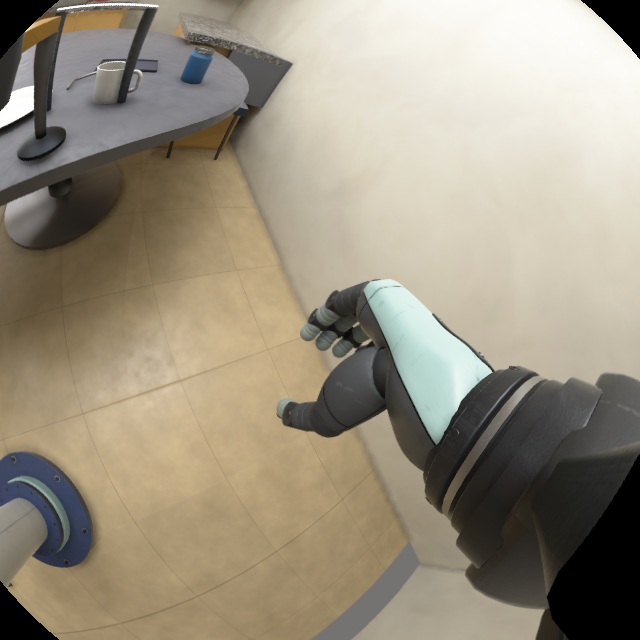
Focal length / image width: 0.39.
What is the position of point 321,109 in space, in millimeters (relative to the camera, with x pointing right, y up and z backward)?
(8, 1069, -947)

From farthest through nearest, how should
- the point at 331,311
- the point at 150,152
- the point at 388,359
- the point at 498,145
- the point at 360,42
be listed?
the point at 150,152
the point at 360,42
the point at 498,145
the point at 331,311
the point at 388,359

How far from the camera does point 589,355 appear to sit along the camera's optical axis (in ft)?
1.489

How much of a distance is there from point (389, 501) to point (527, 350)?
4.071 ft

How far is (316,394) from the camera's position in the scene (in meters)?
1.254

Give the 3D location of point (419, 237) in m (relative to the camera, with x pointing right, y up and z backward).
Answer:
(0.367, 0.304, -0.833)

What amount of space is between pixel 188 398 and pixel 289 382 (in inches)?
19.45

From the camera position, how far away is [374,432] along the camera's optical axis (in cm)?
122.0

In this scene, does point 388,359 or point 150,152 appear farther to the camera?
point 150,152

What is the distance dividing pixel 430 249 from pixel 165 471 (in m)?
1.302

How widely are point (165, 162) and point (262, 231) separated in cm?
84.9

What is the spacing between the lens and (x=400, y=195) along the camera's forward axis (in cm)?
83.6

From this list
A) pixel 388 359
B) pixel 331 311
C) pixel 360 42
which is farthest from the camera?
pixel 360 42

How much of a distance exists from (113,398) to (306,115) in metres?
1.606

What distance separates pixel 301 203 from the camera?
3.975ft

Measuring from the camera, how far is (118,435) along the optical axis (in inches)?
25.36

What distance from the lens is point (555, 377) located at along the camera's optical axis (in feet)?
1.825

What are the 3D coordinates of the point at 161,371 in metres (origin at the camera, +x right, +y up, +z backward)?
(-0.639, -0.208, -0.848)

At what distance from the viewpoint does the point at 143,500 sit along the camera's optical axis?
59.2 centimetres

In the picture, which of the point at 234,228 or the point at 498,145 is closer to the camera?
the point at 498,145

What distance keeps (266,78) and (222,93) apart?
3.035ft

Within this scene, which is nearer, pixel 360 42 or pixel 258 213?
pixel 360 42

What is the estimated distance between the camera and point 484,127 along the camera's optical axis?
52.4 centimetres
